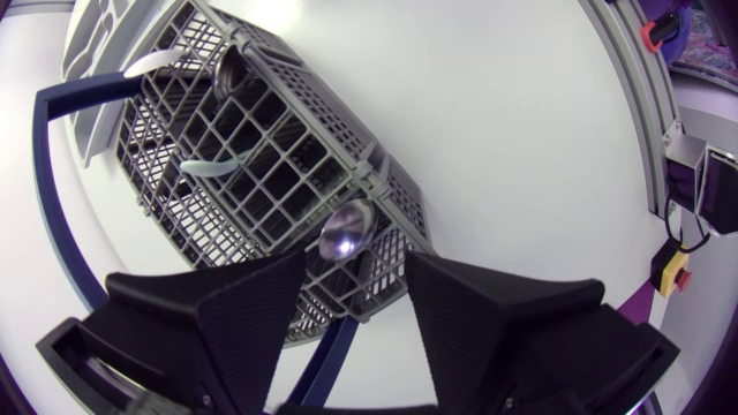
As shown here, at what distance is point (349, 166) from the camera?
118 millimetres

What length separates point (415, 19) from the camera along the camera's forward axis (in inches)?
7.52

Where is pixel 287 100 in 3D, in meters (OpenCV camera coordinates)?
(-0.033, -0.041, 0.114)

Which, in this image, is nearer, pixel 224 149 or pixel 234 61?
pixel 234 61

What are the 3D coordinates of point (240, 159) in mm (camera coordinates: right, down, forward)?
(-63, -15, 129)

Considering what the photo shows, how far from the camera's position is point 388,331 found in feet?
0.99

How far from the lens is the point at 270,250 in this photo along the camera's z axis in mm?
140

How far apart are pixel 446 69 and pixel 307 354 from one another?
0.42m

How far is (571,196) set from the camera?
0.692ft

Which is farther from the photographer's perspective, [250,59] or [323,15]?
[323,15]

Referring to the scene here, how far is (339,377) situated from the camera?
1.171ft

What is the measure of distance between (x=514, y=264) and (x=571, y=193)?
10.2 centimetres

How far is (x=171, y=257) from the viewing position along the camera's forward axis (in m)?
0.34

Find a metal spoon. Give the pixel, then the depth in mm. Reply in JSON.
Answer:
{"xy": [345, 231], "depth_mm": 116}

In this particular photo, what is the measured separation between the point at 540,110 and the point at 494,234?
13.3cm

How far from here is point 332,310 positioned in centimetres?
14.3

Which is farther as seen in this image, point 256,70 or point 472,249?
point 472,249

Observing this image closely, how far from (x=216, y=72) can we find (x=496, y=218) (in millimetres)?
258
